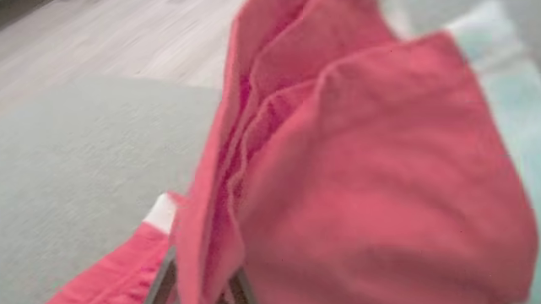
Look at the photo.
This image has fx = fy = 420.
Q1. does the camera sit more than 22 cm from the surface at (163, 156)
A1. Yep.

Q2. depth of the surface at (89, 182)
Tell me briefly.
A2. Roughly 31.3 cm.

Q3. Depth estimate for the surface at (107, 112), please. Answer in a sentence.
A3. The depth is 41.3 cm.

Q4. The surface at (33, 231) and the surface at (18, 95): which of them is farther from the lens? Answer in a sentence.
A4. The surface at (18, 95) is the farther one.

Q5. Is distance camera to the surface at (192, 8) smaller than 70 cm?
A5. Nope.

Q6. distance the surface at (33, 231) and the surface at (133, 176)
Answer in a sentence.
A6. It's about 8.5 cm.

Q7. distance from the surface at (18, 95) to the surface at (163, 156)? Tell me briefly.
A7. About 130.6 cm, straight-line.

